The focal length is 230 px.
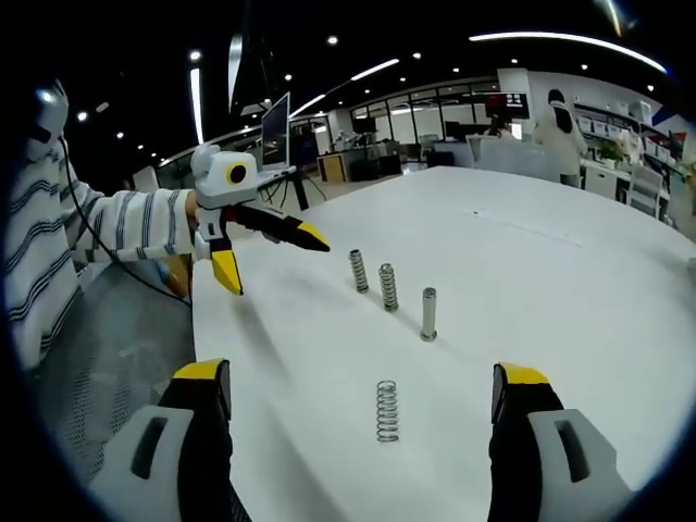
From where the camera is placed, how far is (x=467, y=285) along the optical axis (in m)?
0.276

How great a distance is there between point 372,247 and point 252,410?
12.72 inches

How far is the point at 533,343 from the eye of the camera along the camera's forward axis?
0.569 feet

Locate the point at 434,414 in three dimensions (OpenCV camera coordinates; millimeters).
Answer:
(61, 118, 148)

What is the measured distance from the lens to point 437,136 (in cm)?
477.9

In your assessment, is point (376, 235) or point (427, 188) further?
point (427, 188)

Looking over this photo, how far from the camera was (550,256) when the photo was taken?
11.10 inches

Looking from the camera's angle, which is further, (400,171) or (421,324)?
(400,171)

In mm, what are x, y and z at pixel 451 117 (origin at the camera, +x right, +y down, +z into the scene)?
(2285, -3572, 4381)

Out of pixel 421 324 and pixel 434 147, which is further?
pixel 434 147

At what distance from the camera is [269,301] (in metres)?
0.327

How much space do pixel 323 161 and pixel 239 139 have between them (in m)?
2.547

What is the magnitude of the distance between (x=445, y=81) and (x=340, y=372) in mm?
6113

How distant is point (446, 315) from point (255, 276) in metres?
0.337

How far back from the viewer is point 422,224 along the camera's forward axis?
1.523 feet

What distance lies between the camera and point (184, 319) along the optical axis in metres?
0.308

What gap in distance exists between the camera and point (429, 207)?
555mm

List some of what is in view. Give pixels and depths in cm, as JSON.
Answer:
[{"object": "loose spring", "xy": [385, 411], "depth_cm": 16.1}, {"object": "bare pin", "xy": [429, 314], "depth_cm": 20.2}]
